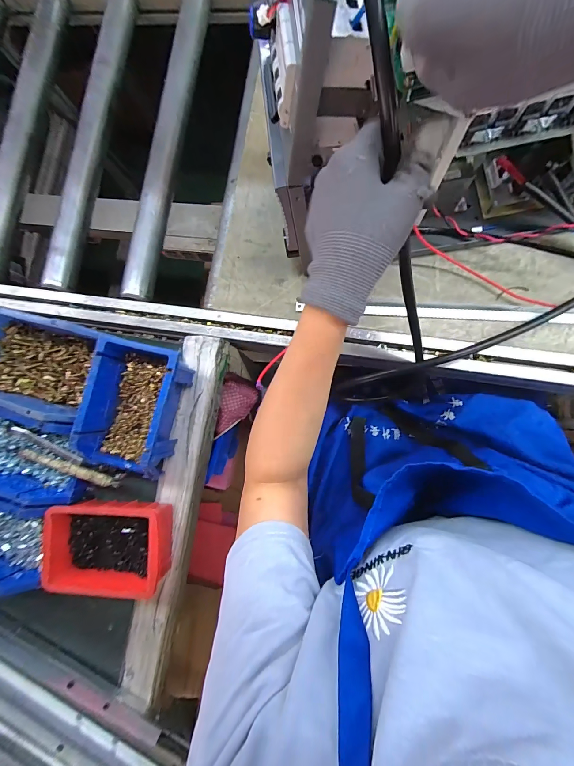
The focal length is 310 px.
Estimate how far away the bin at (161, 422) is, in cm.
39.8
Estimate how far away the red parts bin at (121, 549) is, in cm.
39.5
